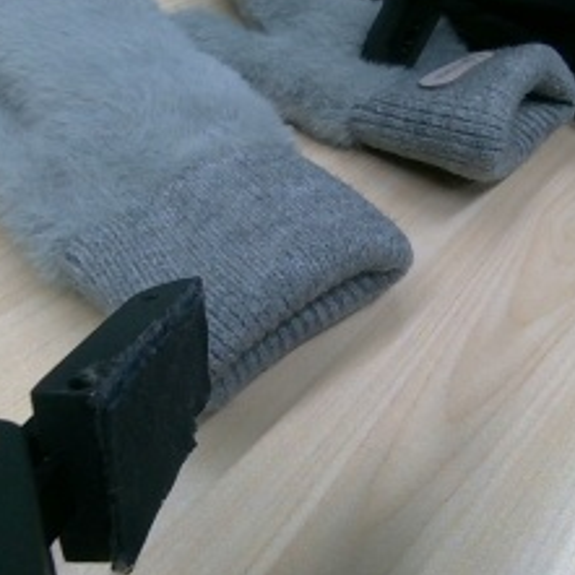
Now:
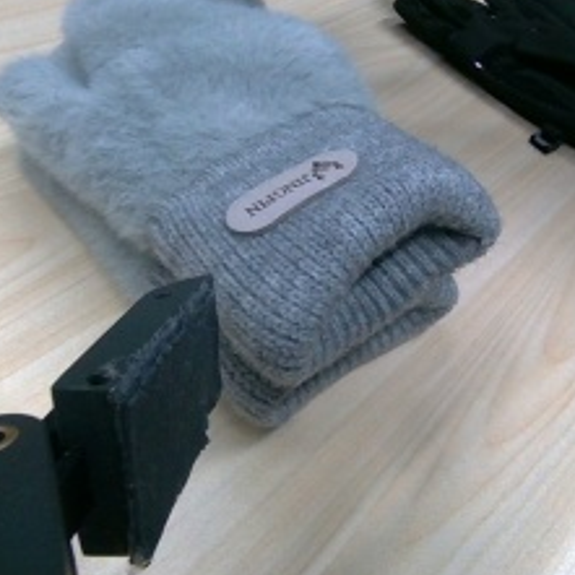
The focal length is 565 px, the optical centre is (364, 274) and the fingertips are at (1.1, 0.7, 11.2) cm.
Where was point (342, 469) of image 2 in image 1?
[291, 454]
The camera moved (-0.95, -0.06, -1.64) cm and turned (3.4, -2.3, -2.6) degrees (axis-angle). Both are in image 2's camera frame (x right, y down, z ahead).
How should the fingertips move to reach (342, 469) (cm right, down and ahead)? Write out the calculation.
Same point in image 1: (291, 454)
Lens distortion: small
With the camera's turn undone = (291, 454) rotated by (-3.4, 2.3, 2.6) degrees = (304, 488)
Disparity in x = 304 − 342 = -38 px
Pixels from centre = 304 − 364 = -60 px
Depth = (focal length × move right − pixels from centre × move ahead) / disparity = (565 × (-0.95) − (-60) × (-1.64)) / (-38) = (-536.75 − 98.4) / (-38) = -635.15 / (-38) = 16.7 cm
Right of the camera = (x − centre x) × depth / focal length = (342 − 364) × 16.7 / 565 = -0.7 cm
Down from the camera = (y − centre y) × depth / focal length = (469 − 274) × 16.7 / 565 = 5.8 cm
Offset = (right, down, depth) − fingertips = (-0.7, 5.8, 16.7) − (1.1, 0.7, 11.2) = (-1.8, 5.1, 5.5) cm
If I closed now, would that point be between the fingertips? no
